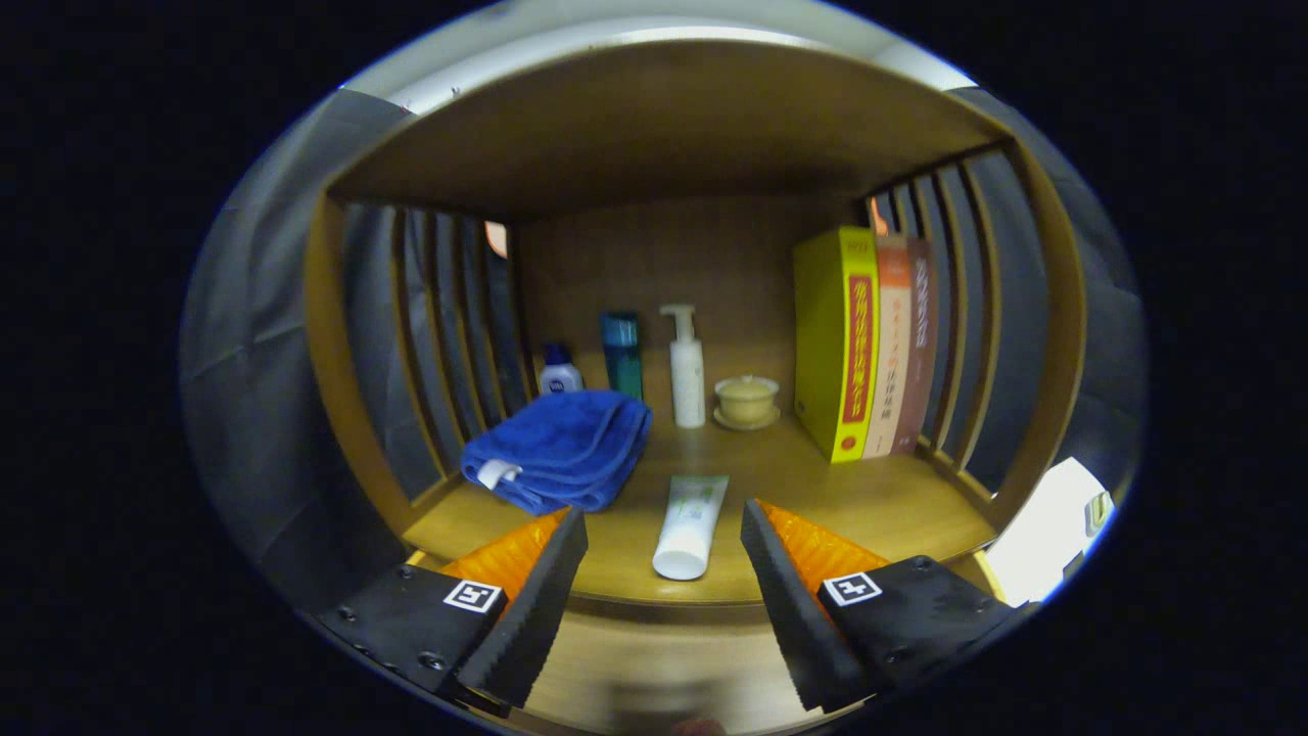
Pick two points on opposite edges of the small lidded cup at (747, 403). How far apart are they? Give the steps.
Real span ≈ 8.0 cm
Edge pixels: (716, 403), (776, 403)
Apparent span = 776 - 716 = 60 px
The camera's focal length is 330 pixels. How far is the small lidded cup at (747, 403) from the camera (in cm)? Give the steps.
Depth = focal length * real span / apparent span = 330 * 8.0 / 60 = 44.0 cm
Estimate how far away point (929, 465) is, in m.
0.27
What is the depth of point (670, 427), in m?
0.47
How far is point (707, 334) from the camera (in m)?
0.48
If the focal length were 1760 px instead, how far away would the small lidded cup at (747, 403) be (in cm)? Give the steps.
Depth = focal length * real span / apparent span = 1760 * 8.0 / 60 = 234.7 cm
